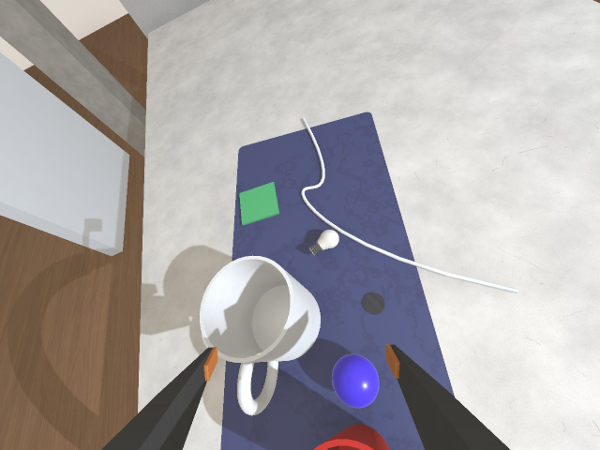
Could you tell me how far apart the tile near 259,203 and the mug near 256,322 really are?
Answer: 6 inches
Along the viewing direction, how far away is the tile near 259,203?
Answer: 14 inches
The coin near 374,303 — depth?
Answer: 10 inches
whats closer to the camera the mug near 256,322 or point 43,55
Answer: the mug near 256,322
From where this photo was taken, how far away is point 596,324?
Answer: 8 inches
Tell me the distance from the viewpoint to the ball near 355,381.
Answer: 8 inches
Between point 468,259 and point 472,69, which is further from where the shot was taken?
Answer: point 472,69
